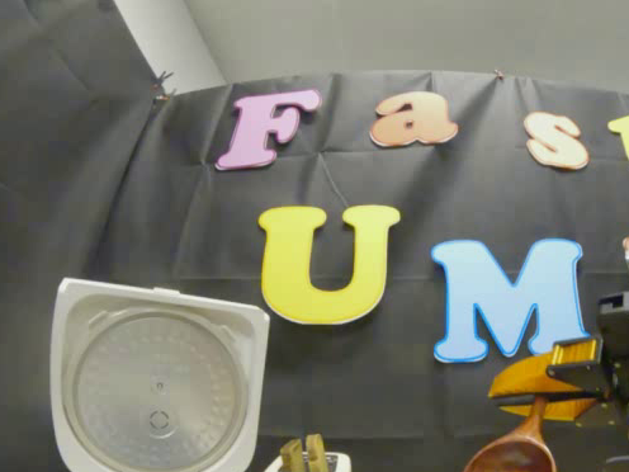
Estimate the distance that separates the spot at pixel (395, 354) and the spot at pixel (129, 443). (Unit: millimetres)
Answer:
608 mm
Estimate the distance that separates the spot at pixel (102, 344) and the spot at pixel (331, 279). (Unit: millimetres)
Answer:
627 mm
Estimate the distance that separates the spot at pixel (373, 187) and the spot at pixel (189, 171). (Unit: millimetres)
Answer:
547 mm
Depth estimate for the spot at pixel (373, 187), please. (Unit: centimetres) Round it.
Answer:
103 cm
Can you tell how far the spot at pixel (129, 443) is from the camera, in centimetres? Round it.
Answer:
35 cm
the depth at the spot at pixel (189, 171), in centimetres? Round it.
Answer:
117 cm
